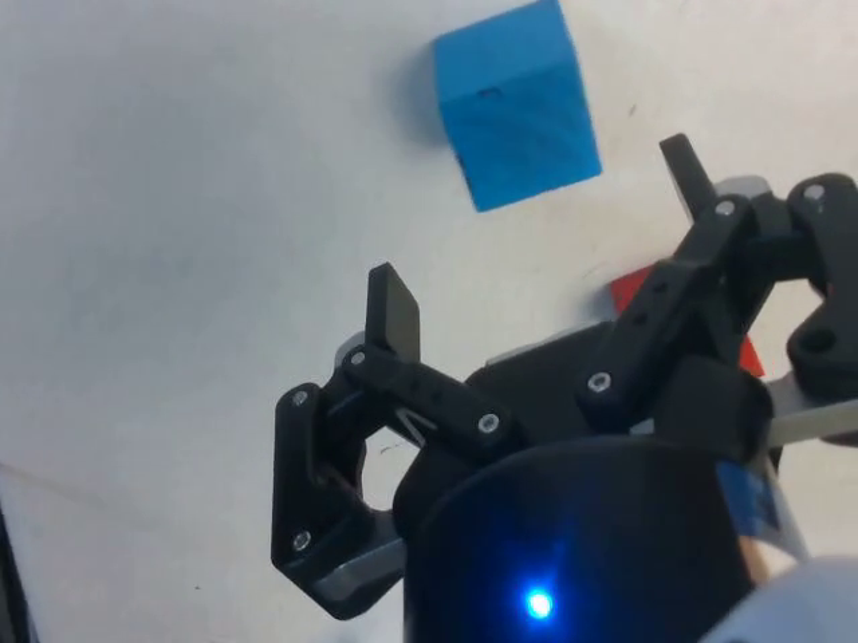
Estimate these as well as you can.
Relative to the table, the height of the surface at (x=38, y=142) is 0.000 m.
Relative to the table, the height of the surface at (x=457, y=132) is 0.052 m.
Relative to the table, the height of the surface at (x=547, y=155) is 0.053 m.
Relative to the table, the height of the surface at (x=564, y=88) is 0.053 m.
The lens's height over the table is 0.305 m.
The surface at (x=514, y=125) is 0.053 m above the table.
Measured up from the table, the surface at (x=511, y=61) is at 0.040 m.
